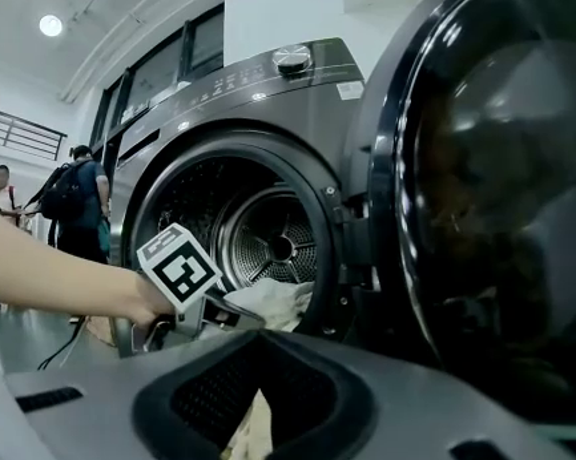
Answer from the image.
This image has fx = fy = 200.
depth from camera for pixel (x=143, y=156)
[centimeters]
34.9 cm
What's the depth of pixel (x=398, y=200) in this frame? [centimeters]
14.8 cm
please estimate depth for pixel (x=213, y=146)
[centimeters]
32.1 cm
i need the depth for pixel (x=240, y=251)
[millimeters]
799 mm
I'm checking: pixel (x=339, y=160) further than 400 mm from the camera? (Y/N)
N
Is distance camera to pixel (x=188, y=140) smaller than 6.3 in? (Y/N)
N
